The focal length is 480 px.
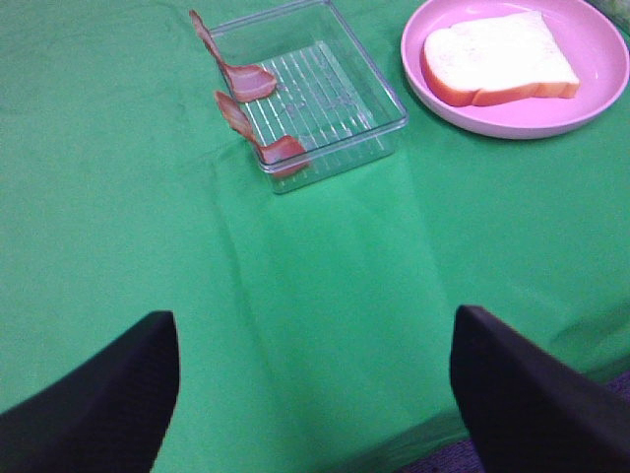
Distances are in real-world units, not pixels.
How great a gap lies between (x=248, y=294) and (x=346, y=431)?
0.405 feet

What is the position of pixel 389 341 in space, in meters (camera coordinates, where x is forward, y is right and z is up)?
(0.358, 0.056, -0.093)

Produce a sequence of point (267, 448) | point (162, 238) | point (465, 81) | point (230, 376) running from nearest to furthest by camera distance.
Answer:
point (267, 448)
point (230, 376)
point (162, 238)
point (465, 81)

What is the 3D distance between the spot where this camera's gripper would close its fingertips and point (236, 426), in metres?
0.24

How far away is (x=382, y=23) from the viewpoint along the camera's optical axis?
0.55 meters

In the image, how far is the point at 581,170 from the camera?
0.43 meters

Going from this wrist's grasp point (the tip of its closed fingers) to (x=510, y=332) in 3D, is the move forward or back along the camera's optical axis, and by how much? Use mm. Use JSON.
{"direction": "back", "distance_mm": 18}

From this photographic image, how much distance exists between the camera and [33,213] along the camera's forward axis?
438mm

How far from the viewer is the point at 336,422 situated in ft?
1.08

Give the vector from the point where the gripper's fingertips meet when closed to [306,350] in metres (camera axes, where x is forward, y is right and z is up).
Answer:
(0.237, -0.005, -0.068)

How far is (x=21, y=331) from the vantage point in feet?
1.24

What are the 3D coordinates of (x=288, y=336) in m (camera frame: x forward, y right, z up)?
(0.363, -0.018, -0.091)

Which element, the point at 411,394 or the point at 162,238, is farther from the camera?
the point at 162,238

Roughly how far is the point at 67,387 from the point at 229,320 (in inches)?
11.64

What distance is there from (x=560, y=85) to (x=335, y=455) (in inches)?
14.88

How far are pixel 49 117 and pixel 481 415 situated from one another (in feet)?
1.70

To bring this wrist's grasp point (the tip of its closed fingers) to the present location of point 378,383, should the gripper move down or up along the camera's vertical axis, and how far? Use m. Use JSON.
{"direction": "down", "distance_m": 0.087}

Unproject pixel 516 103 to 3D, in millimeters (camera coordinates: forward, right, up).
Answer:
(467, 194, 106)

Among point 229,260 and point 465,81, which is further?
point 465,81

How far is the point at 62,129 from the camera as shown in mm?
490

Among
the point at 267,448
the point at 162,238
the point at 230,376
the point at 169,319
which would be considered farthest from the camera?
the point at 162,238

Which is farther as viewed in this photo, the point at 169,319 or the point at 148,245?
the point at 148,245

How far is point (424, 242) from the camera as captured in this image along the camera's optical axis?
399mm

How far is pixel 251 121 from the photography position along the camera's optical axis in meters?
0.48

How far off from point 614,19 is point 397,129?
0.31m

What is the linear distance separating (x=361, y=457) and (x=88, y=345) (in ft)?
0.71

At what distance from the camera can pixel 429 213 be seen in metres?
0.41
